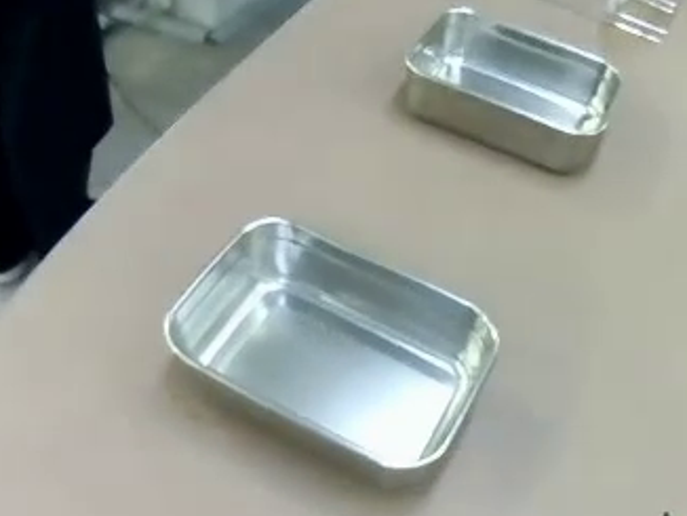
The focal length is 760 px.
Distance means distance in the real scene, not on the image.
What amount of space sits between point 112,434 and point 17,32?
0.901 meters

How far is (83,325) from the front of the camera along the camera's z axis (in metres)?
0.512

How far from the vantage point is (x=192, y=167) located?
2.029ft

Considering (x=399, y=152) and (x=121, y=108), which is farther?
(x=121, y=108)

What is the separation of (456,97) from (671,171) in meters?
0.213

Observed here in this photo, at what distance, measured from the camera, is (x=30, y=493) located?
1.405 feet

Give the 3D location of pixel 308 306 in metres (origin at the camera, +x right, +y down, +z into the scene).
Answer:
(-0.025, 0.033, 0.534)

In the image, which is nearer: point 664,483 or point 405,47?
point 664,483

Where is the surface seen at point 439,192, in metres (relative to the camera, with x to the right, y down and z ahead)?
(0.077, -0.053, 0.616)

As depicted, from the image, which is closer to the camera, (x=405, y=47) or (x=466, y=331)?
(x=466, y=331)

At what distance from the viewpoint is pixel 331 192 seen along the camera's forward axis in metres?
0.610

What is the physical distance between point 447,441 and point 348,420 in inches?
3.00

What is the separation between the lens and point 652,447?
0.473 m

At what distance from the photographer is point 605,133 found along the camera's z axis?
68.7 centimetres

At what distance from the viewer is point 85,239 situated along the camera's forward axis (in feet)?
1.847

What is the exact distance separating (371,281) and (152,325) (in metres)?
0.153

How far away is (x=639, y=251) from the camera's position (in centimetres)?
59.0

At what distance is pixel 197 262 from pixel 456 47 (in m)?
0.352

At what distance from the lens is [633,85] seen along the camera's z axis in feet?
2.448

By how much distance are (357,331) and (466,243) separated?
121mm

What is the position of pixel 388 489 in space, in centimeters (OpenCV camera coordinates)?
(2.6, 13.9, 44.6)

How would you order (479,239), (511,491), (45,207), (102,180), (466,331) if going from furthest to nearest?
(102,180) > (45,207) > (479,239) > (466,331) > (511,491)

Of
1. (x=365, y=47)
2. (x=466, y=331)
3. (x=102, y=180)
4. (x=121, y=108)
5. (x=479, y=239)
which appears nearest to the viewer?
(x=466, y=331)
